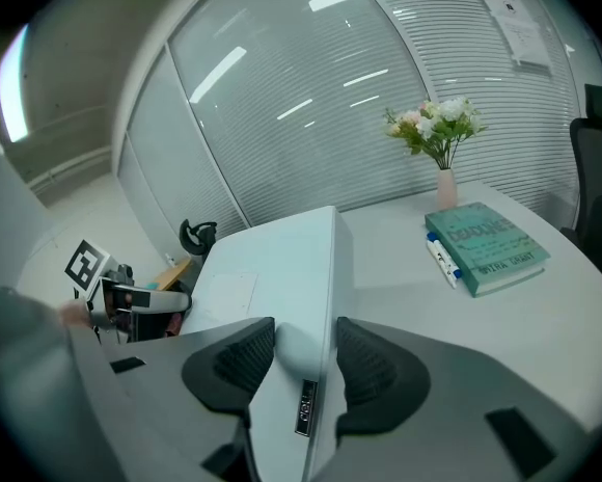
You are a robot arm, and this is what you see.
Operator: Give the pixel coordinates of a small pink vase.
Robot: column 445, row 188
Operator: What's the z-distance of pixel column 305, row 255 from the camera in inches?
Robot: 4.9 inches.
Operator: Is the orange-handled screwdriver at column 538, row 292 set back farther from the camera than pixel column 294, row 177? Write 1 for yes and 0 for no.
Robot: No orange-handled screwdriver visible.
